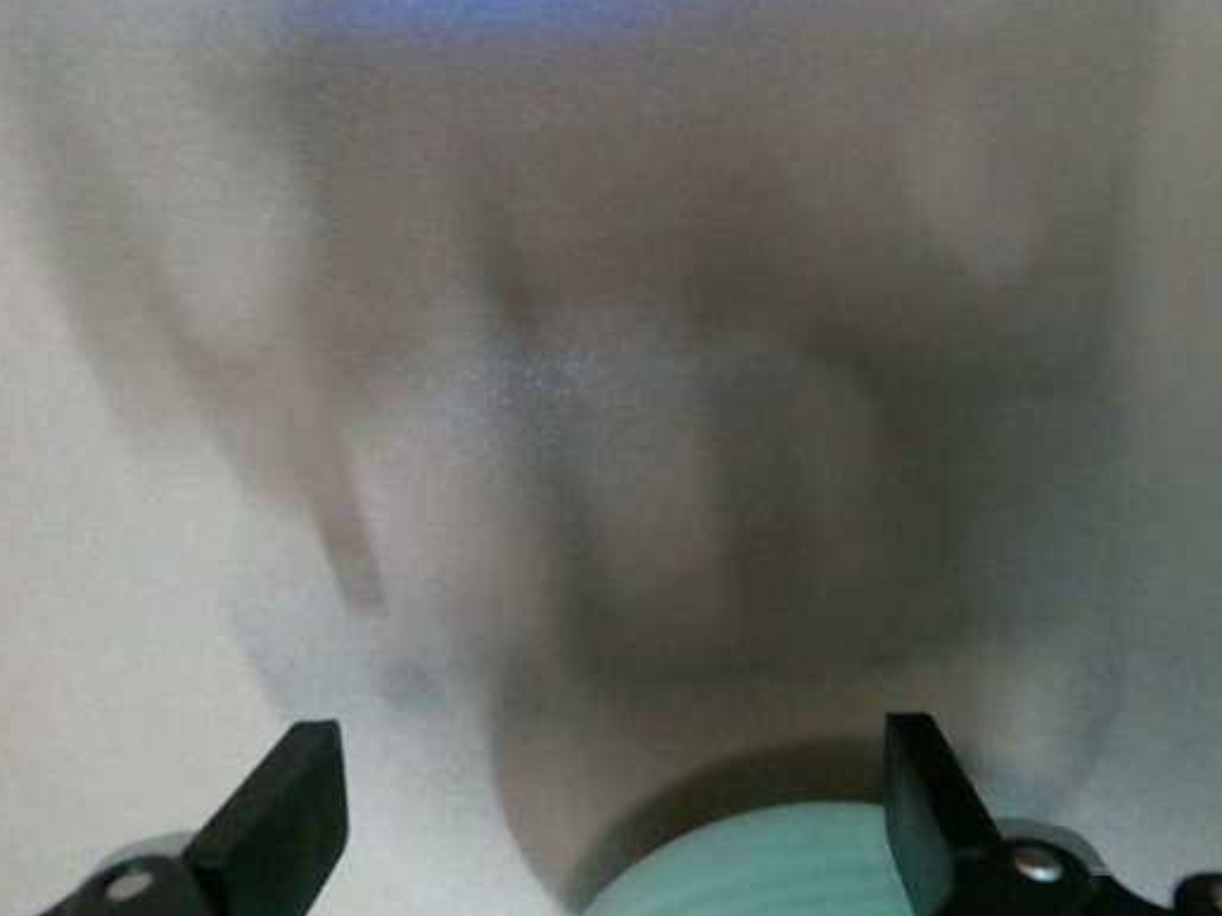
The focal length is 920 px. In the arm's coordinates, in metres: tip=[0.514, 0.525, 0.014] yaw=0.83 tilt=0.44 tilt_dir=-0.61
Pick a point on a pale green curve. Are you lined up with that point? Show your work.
Pale green curve: pixel (734, 902)
Where the gripper would land: (618, 678)
Offset right in the picture ~ 0.020 m
Offset up in the picture ~ -0.032 m
Picture right, in the arm's axes = (cos(yaw), sin(yaw)) = (cos(0.83), sin(0.83)) = (0.675, 0.738)
Picture up, in the arm's axes = (-sin(yaw), cos(yaw)) = (-0.738, 0.675)
Move = offset right * picture right + offset up * picture up = 0.020 * (0.675, 0.738) + (-0.032) * (-0.738, 0.675) = (0.037, -0.007) m
New position = tip + move = (0.514, 0.525) + (0.037, -0.007) = (0.551, 0.518) m
Distance to move = sqrt(0.037**2 + (-0.007)**2) = 0.038 m
Lined up (within 0.02 m)? 0.038 >= 0.02, so no
